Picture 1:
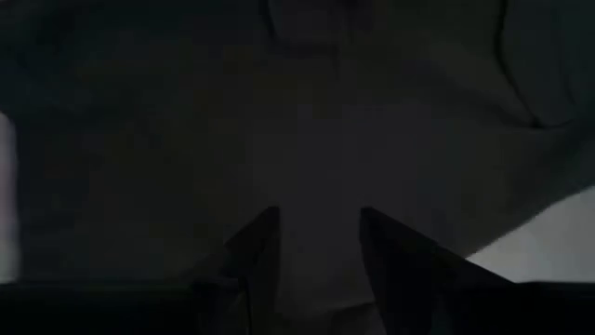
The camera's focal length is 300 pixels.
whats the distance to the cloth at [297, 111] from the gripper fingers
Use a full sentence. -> Distance from the claw tips to the cloth at [297, 111] is estimated at 13.6 cm.
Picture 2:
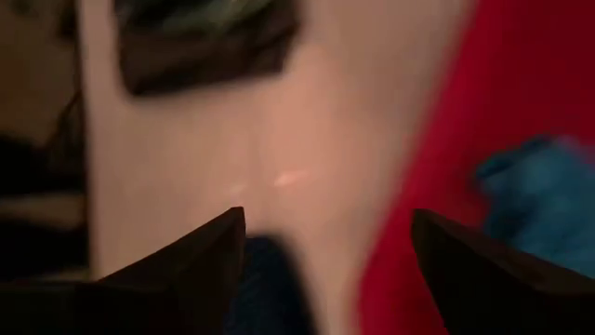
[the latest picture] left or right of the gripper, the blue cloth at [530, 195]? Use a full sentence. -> The blue cloth at [530, 195] is positioned to the gripper's right.
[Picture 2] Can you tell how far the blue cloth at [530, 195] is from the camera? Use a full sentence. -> From the lens, the blue cloth at [530, 195] is about 27.7 cm away.
